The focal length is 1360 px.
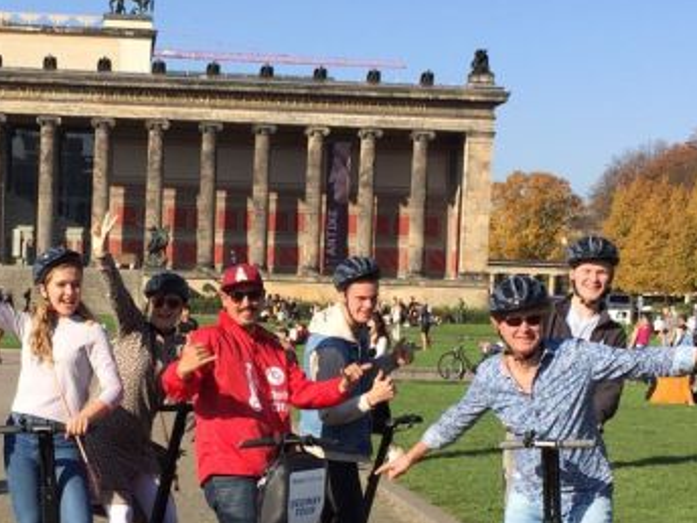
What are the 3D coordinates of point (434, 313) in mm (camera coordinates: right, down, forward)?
(4869, 3008, 78681)

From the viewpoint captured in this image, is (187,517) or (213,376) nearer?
(213,376)

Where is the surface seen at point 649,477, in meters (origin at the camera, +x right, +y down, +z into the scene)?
(3.56, 2.58, 16.44)

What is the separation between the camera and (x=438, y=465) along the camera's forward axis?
17485 mm

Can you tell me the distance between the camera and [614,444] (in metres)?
20.5

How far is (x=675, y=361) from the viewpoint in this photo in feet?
19.5

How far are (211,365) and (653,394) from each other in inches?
1000

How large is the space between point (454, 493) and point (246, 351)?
324 inches

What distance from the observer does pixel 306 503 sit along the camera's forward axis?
641 cm

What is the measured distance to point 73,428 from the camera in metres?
6.40

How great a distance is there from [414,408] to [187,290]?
17.1m

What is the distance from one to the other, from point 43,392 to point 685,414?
22.2 meters

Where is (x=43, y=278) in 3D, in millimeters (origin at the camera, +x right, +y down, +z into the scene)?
(-1597, 87, 7021)

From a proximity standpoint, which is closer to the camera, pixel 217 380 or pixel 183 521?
pixel 217 380

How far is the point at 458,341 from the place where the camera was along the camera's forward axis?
55.8 meters

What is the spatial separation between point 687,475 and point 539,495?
36.4 feet

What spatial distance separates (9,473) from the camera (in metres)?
6.76

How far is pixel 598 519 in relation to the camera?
6096 millimetres

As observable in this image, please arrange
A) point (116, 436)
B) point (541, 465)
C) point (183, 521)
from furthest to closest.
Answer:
point (183, 521), point (116, 436), point (541, 465)

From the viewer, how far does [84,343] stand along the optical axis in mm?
6857

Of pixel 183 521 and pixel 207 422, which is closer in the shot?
pixel 207 422

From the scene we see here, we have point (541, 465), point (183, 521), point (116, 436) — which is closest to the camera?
point (541, 465)

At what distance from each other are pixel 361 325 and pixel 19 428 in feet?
7.58
